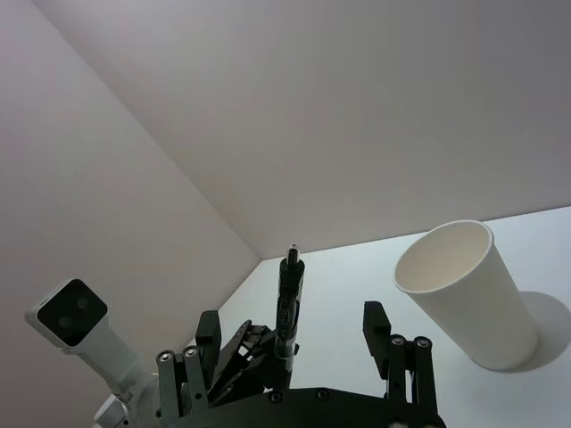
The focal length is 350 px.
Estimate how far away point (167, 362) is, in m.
0.146
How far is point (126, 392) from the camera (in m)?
0.318
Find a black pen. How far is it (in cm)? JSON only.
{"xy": [286, 293], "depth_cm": 16.6}
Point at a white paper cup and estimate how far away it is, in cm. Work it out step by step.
Position in the image: (469, 299)
Endpoints: (443, 328), (505, 267)
Apparent size = sqrt((505 - 443)^2 + (328 - 267)^2) = 87 px
Real size: about 7.1 cm
Depth = focal length * real size / apparent size = 350 * 7.1 / 87 = 28.6 cm
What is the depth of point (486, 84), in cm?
36.6
